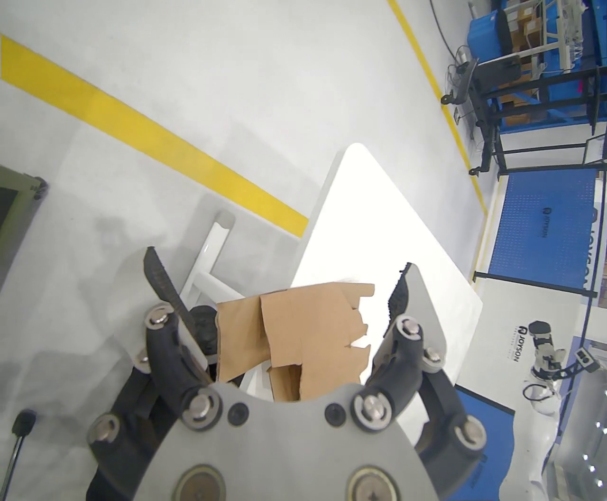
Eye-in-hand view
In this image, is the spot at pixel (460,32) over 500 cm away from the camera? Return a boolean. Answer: false
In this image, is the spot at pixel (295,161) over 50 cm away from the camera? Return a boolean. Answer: true
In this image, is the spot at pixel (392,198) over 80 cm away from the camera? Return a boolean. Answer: false
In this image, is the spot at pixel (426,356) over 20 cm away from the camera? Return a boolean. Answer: false
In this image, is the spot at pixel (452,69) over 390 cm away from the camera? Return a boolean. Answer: false
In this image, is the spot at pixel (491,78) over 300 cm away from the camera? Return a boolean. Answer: false
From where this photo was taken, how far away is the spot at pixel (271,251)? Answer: about 95.3 cm
